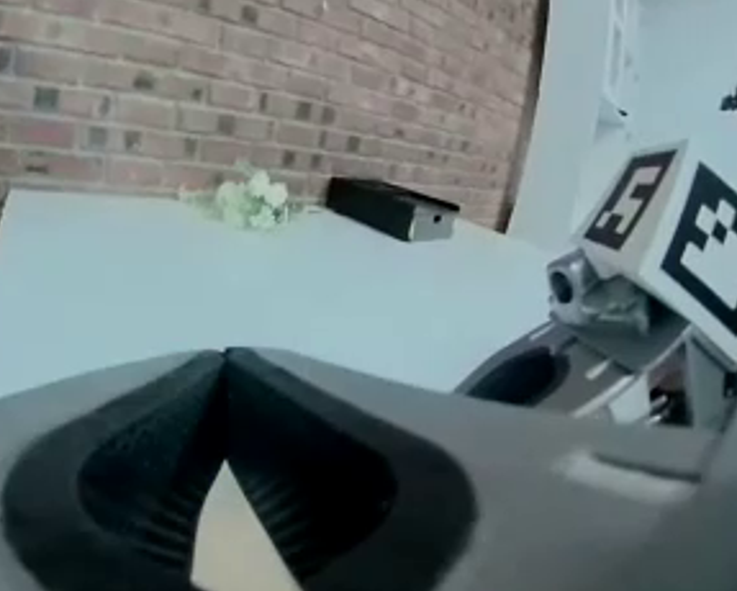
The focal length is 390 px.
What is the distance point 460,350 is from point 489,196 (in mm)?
1288

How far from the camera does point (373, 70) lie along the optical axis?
906 mm

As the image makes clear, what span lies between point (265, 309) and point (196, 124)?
18.17 inches

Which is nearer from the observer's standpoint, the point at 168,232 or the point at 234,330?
the point at 234,330

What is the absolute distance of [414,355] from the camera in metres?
0.438

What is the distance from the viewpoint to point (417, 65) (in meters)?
1.012

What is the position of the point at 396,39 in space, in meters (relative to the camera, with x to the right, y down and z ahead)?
(0.117, -0.661, 0.917)

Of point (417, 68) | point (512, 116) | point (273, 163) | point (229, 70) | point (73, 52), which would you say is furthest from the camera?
point (512, 116)

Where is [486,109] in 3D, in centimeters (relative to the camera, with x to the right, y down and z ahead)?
(46.8, -64.4, 136.4)

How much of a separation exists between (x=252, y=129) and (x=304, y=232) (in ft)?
0.845

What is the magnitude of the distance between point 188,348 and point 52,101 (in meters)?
0.518

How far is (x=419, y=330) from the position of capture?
0.496 metres

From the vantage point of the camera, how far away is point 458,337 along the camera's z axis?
1.651 feet

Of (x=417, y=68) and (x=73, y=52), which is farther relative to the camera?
(x=417, y=68)

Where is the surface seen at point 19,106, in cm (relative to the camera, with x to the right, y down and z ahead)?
(-55.4, -27.7, 40.1)

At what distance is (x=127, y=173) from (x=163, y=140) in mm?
97

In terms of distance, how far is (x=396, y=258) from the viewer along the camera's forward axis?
0.734 m

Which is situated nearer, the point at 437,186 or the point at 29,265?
the point at 29,265

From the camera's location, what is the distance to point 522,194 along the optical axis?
1.634 metres

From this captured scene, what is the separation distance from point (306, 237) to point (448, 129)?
780 millimetres

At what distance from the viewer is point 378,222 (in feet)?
2.895

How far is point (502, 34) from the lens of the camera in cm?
126.9

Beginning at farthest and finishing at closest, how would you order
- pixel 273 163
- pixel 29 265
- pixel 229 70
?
pixel 273 163 > pixel 229 70 > pixel 29 265
